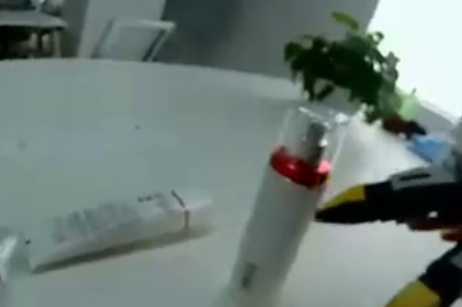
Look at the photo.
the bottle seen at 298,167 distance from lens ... 8.7 inches
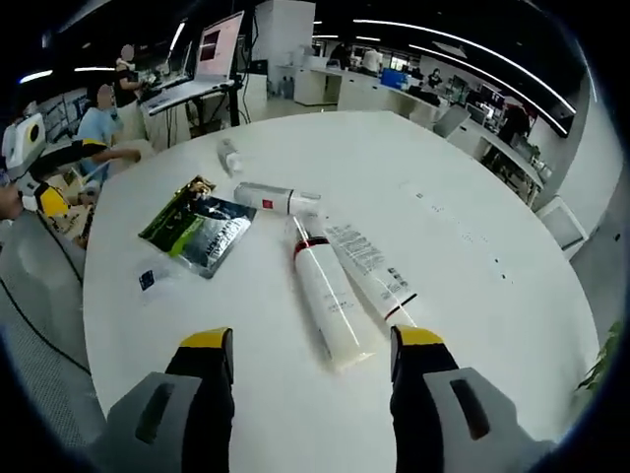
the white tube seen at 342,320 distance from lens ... 6.4 inches
